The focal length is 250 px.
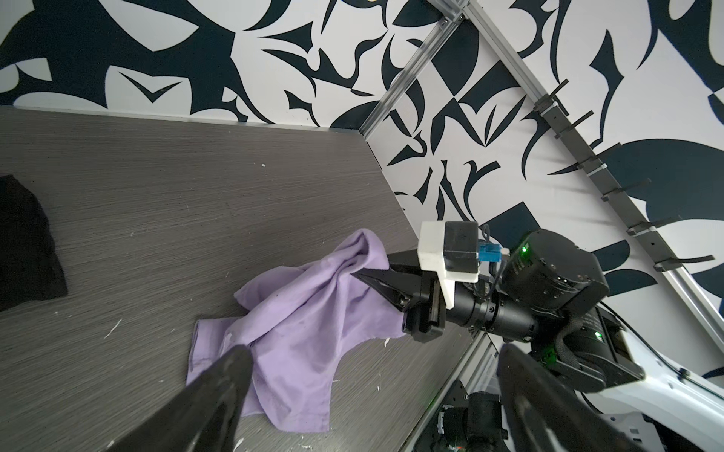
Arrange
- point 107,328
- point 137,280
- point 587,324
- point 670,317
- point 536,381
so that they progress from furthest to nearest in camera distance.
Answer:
point 670,317 → point 137,280 → point 107,328 → point 587,324 → point 536,381

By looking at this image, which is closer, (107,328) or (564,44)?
(107,328)

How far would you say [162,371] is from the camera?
0.33 m

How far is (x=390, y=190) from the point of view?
0.83 m

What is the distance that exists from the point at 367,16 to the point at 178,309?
0.64m

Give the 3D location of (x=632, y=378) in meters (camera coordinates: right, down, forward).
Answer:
(0.237, 0.139, 0.229)

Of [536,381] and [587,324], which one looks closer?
[536,381]

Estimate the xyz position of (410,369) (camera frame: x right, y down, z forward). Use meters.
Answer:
(0.085, 0.314, 0.551)

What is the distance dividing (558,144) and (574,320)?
483mm

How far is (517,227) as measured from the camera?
0.66 metres

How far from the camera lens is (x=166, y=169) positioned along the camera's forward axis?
44.4 centimetres

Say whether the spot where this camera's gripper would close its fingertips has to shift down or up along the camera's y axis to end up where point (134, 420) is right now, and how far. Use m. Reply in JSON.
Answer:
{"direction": "down", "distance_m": 0.172}

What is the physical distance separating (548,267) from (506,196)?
0.52 metres

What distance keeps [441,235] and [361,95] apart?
26.80 inches

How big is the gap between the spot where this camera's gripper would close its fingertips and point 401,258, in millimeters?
177

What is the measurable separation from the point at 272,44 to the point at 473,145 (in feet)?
1.77

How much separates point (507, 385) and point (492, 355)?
78.2cm

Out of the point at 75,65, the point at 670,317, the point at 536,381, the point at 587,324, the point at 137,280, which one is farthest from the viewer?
the point at 670,317

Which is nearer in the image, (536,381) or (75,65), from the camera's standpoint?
(536,381)

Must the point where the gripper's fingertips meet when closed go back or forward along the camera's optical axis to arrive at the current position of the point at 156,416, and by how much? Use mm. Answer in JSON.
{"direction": "back", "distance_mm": 40}

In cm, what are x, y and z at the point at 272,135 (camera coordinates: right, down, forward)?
(-24.6, -18.9, 63.2)

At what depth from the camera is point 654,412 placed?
25.9 centimetres

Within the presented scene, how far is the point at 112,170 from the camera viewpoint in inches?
15.55

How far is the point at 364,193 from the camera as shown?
74.5 centimetres

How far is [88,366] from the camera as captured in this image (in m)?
0.29

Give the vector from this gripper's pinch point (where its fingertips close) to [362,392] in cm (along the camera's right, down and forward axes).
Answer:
(-1.6, 25.4, 37.1)

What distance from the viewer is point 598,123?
1.726 ft
